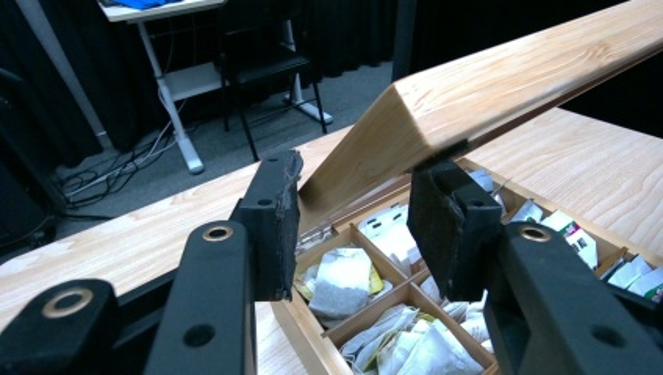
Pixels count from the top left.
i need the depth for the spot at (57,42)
165.9 cm
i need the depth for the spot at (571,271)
6.3 cm
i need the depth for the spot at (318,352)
18.9 cm
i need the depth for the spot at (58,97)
168.9 cm
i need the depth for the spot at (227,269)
6.3 cm
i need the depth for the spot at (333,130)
192.4 cm
